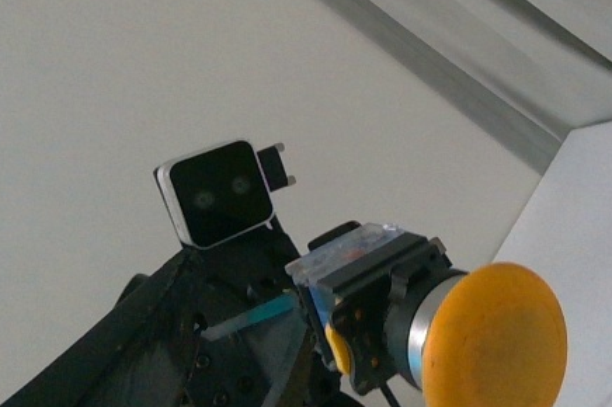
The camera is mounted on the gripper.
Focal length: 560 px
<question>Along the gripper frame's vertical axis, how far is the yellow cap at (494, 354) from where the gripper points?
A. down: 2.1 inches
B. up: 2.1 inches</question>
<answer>A</answer>
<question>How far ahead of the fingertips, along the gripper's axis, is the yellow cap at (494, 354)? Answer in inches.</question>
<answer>0.8 inches</answer>
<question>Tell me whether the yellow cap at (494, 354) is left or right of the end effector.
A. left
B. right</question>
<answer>B</answer>
